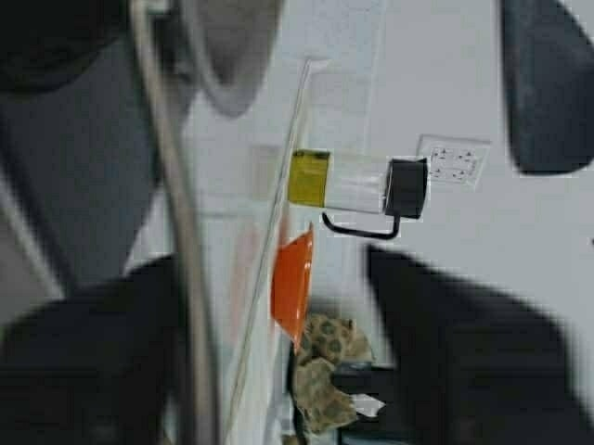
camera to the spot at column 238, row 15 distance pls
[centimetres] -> 27.0 cm
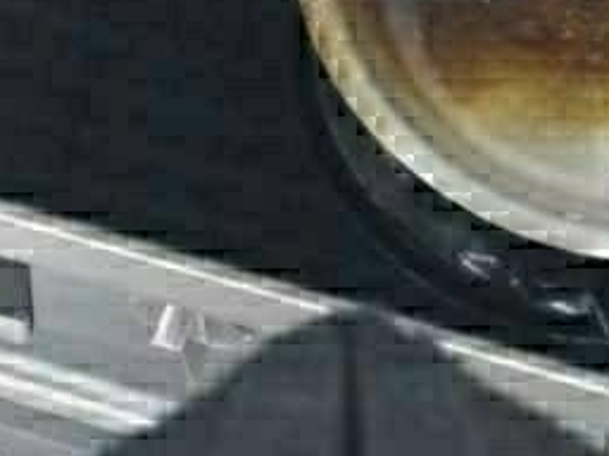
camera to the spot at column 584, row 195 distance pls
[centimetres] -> 45.9 cm
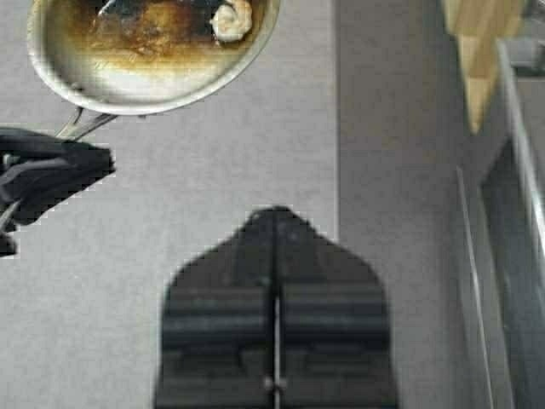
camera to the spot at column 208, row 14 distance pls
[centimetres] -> 44.6 cm
